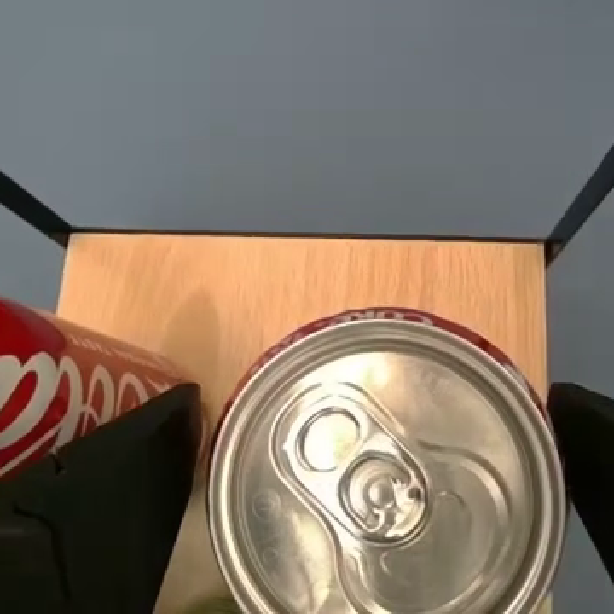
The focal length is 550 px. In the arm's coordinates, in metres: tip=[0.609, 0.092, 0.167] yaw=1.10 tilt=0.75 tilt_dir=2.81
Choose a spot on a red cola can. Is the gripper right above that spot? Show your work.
Red cola can: at (388, 486)
Going straight down, the gripper lands at: (375, 408)
Gap right in the image ≈ 0.003 m
Gap up in the image ≈ -0.017 m
Image right, in the arm's axes = (cos(yaw), sin(yaw)) = (cos(1.10), sin(1.10)) = (0.454, 0.891)
Image up, in the arm's axes = (-sin(yaw), cos(yaw)) = (-0.891, 0.454)
Move = gap right * image right + gap up * image up = 0.003 * (0.454, 0.891) + (-0.017) * (-0.891, 0.454) = (0.017, -0.005) m
New position = tip + move = (0.609, 0.092) + (0.017, -0.005) = (0.626, 0.087) m
Length of the move = sqrt(0.017^2 + (-0.005)^2) = 0.018 m
Lined up (within 0.02 m)? 0.018 < 0.02, so yes
